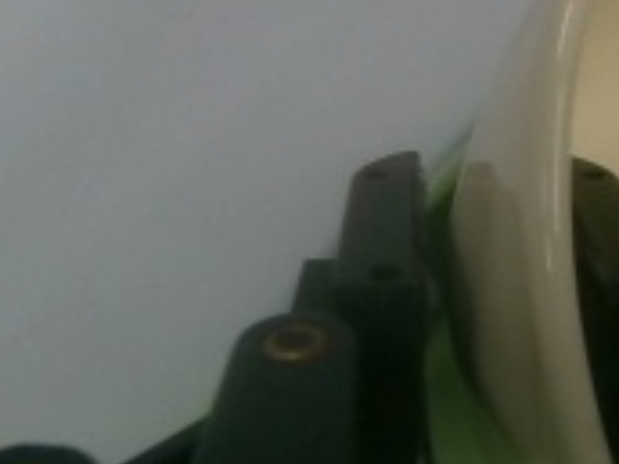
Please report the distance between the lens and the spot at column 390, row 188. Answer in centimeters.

Depth: 9.4 centimeters.

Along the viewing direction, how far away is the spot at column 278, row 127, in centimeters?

It's 12.3 centimeters away.

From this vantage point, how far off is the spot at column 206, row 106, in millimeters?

121 millimeters.

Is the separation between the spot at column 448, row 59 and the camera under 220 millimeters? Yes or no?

Yes

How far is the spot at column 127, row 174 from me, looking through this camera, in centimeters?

11.7 centimeters from the camera.

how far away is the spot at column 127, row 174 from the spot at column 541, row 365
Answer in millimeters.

About 71 millimeters.

